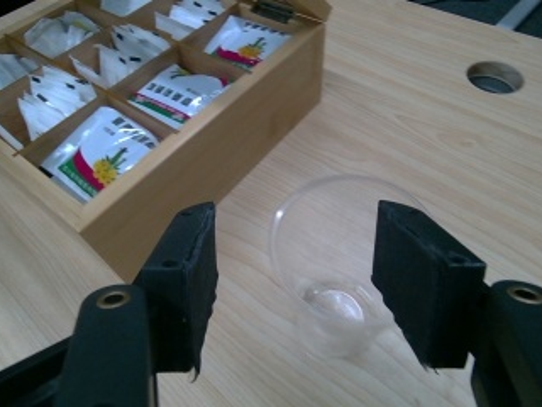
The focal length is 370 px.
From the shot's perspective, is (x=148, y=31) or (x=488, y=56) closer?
(x=148, y=31)

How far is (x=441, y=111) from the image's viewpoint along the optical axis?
32.4 cm

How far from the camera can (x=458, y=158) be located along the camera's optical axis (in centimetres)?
29.3

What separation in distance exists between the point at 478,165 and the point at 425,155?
0.039 metres

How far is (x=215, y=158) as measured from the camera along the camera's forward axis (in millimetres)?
248

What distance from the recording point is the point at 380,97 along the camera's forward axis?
0.340 metres

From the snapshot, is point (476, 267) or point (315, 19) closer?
point (476, 267)

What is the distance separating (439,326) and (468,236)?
0.206 m

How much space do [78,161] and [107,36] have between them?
131 millimetres

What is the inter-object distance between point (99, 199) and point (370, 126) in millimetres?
226

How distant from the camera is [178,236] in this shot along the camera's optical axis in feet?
0.275

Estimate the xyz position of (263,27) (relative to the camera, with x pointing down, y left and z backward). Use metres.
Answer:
(-0.140, 0.006, -0.292)

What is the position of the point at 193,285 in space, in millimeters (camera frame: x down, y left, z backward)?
(17, 16, -74)

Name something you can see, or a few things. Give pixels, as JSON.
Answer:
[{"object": "clear glass cup", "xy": [334, 273]}]

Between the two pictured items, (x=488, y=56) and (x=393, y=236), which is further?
(x=488, y=56)

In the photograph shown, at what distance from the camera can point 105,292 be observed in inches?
2.67

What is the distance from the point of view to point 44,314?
0.779 feet

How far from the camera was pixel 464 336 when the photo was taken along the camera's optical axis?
0.243 feet
